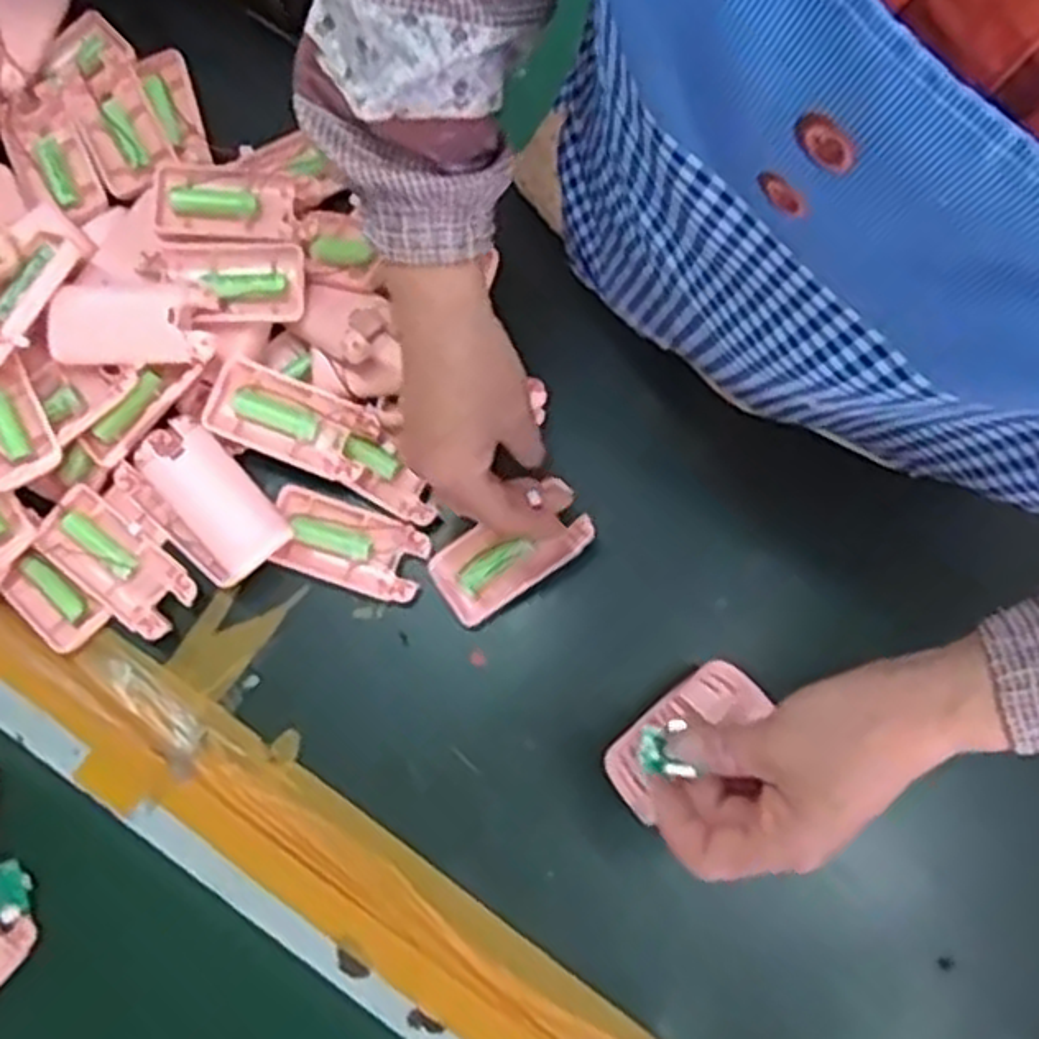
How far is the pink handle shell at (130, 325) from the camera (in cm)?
58.4
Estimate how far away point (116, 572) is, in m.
0.59
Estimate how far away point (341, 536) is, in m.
0.61
